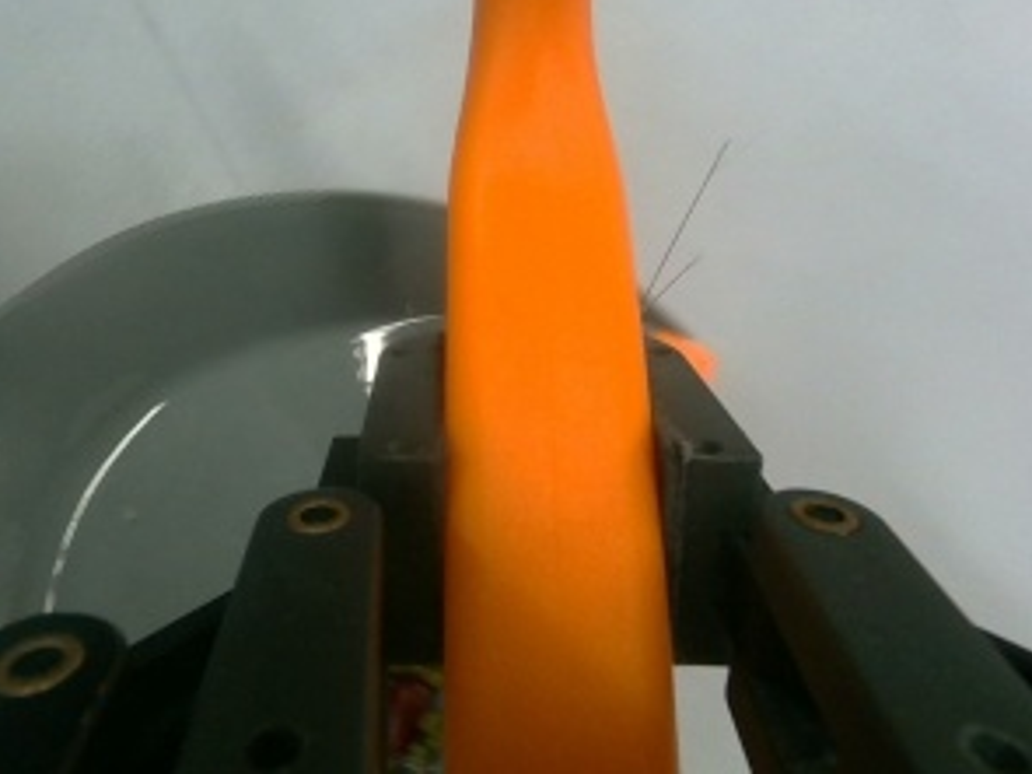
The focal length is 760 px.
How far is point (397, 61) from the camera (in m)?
0.256
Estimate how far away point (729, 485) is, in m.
0.076
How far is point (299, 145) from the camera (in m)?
0.242
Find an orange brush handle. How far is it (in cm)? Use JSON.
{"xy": [557, 614], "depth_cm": 7.5}
